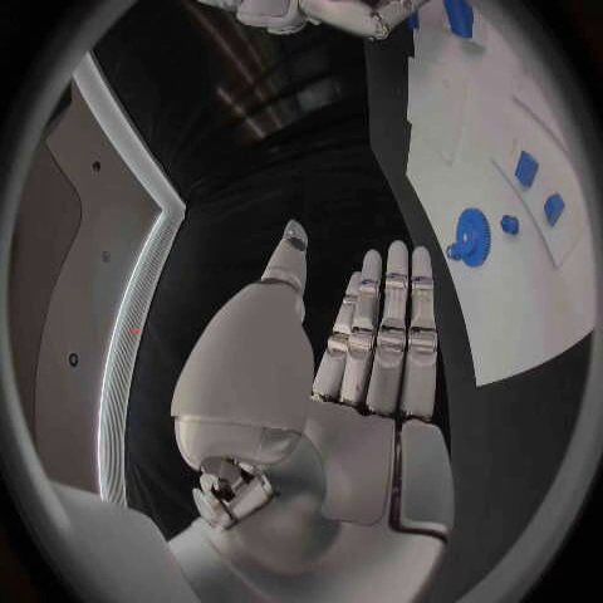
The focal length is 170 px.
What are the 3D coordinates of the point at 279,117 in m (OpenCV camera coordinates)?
(-0.173, -1.024, 0.926)

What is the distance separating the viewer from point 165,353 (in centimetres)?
96.2

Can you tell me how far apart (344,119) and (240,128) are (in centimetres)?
74.9

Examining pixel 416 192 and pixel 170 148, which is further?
pixel 170 148

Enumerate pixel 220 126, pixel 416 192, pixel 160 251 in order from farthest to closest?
1. pixel 160 251
2. pixel 220 126
3. pixel 416 192

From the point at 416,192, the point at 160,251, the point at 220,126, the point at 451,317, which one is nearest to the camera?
the point at 451,317

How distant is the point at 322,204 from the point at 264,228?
38.2 cm

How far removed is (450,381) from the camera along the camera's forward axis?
24.0cm

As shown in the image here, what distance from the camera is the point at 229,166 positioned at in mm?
1184

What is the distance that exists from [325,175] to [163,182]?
143.2 cm

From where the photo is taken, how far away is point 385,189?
2.961 feet

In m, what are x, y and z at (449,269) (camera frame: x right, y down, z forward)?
(0.243, -0.042, 0.224)

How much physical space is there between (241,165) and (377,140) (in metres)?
1.147

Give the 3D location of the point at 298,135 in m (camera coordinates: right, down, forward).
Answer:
(-0.044, -0.973, 1.033)

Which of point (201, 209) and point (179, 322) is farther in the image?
point (201, 209)

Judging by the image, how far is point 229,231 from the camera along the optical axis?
44.18 inches

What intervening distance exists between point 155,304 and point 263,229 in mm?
1096

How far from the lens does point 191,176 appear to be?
119.1cm

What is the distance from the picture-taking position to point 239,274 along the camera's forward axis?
98.4 cm

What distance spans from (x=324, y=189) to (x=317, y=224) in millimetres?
242

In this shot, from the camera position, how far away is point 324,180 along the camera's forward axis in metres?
1.035

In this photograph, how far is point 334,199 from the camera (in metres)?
0.968
